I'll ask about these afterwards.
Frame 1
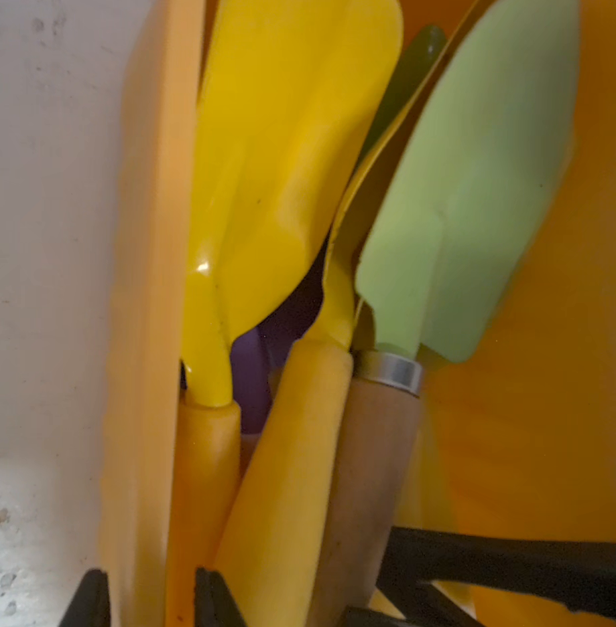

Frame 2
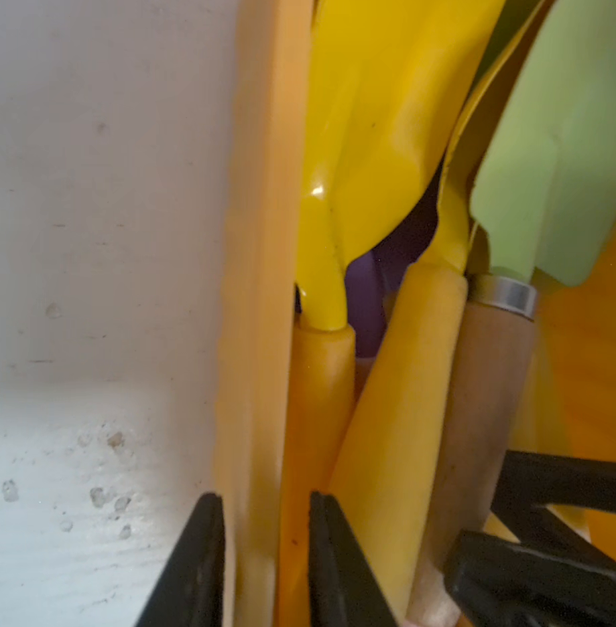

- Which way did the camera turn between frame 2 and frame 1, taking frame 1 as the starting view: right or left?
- left
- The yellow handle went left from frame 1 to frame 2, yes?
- no
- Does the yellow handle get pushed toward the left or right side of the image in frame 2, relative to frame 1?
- right
